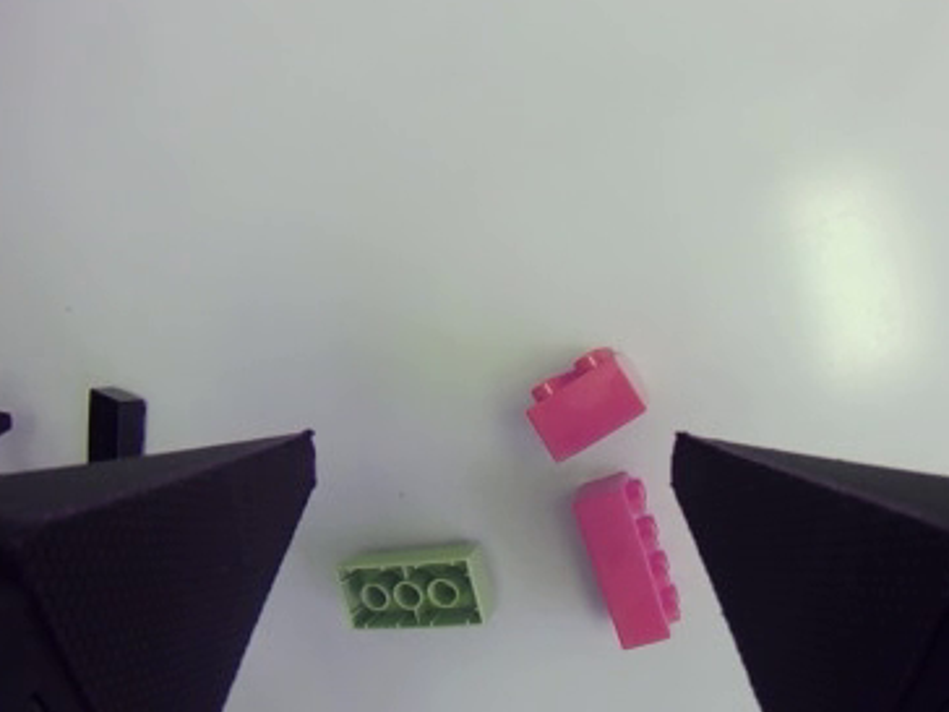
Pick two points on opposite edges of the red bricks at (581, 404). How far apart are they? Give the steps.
True size ~ 3.1 cm
Endpoints: (537, 432), (626, 376)
Size in the image = sqrt((626 - 537)**2 + (432 - 376)**2) = 105 px
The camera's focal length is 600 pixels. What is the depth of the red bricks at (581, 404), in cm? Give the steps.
Depth = focal length * true size / size in the image = 600 * 3.1 / 105 = 17.7 cm
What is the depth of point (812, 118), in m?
0.215
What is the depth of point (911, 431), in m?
0.195
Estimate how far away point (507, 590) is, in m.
0.233
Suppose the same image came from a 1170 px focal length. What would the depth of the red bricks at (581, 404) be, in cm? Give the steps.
Depth = focal length * true size / size in the image = 1170 * 3.1 / 105 = 34.5 cm
